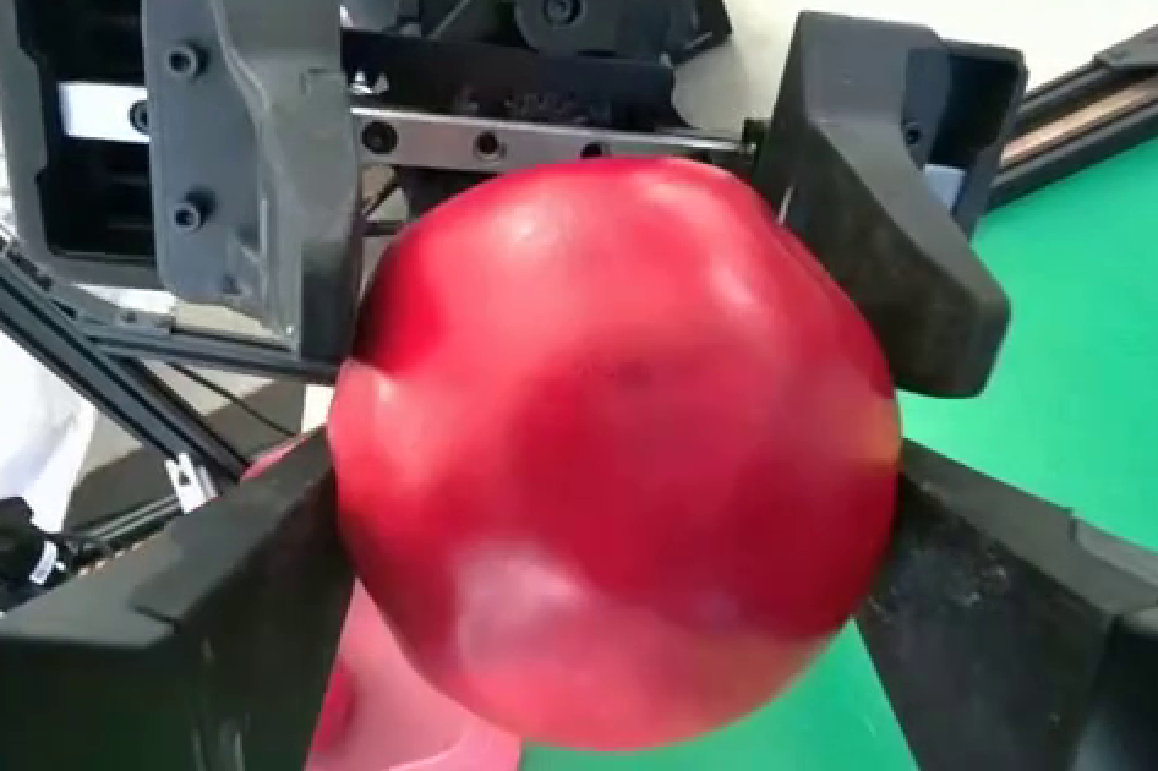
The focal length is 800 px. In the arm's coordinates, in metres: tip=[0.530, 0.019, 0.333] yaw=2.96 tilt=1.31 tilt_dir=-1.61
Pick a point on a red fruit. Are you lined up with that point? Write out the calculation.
Red fruit: at (620, 454)
Going straight down, the gripper lands at: (572, 464)
Offset right in the picture ≈ 0.013 m
Offset up in the picture ≈ -0.022 m
Picture right, in the arm's axes = (cos(yaw), sin(yaw)) = (cos(2.96), sin(2.96)) = (-0.984, 0.181)
Picture up, in the arm's axes = (-sin(yaw), cos(yaw)) = (-0.181, -0.984)
Move = offset right × picture right + offset up × picture up = 0.013 × (-0.984, 0.181) + (-0.022) × (-0.181, -0.984) = (-0.009, 0.024) m
Target = tip + move = (0.530, 0.019) + (-0.009, 0.024) = (0.521, 0.043) m
Distance to move = √((-0.009)² + 0.024²) = 0.026 m
Lined up (within 0.02 m)? 0.026 ≥ 0.02, so no
